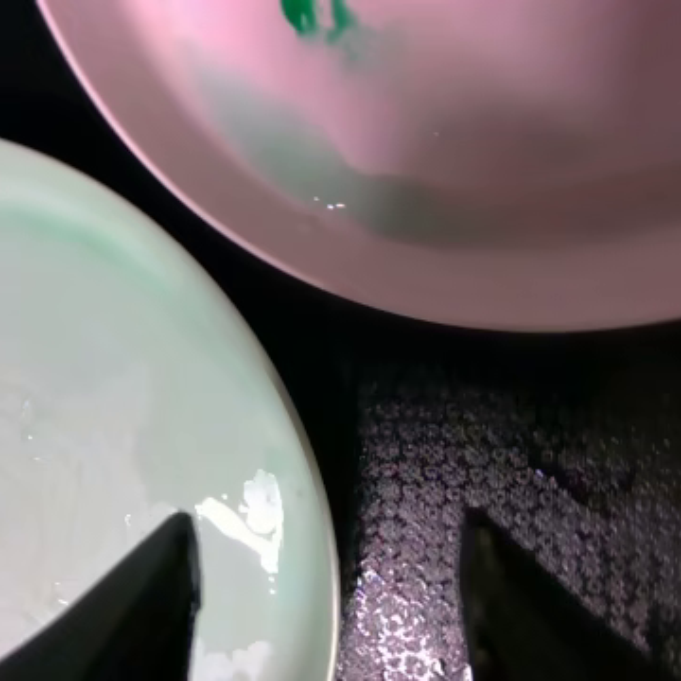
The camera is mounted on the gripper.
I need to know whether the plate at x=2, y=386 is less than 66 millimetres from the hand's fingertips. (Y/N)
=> N
